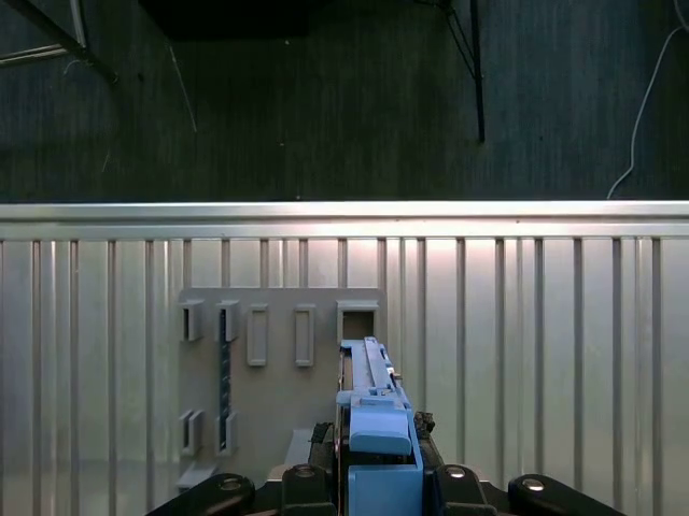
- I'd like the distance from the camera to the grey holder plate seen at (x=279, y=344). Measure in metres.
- 0.421 m.
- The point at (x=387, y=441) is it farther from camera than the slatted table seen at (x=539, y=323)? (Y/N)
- N.
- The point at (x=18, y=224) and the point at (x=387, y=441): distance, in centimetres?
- 48.5 cm.
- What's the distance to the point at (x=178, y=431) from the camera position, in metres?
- 0.405 m.
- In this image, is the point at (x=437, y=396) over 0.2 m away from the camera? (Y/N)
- Y.
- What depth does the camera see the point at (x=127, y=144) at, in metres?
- 1.264 m.
